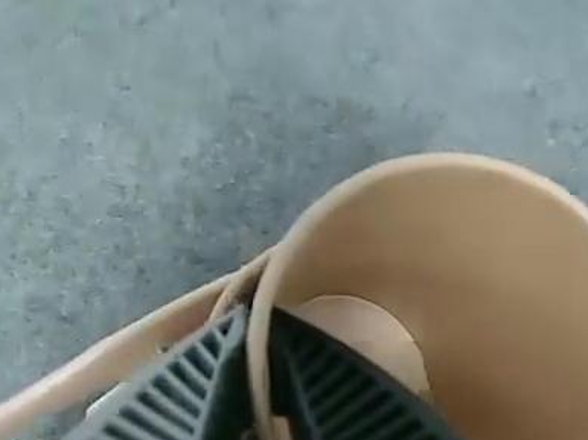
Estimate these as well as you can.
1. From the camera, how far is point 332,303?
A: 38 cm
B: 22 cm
B
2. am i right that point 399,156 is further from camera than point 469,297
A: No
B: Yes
B
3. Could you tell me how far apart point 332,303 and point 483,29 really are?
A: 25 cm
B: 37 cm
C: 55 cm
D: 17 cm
A
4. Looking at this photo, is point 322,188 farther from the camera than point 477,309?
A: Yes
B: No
A
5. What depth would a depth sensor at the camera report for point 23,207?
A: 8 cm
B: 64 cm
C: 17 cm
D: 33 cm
D
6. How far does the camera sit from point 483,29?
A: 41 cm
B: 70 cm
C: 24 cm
A
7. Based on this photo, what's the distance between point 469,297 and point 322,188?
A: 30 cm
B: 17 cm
B
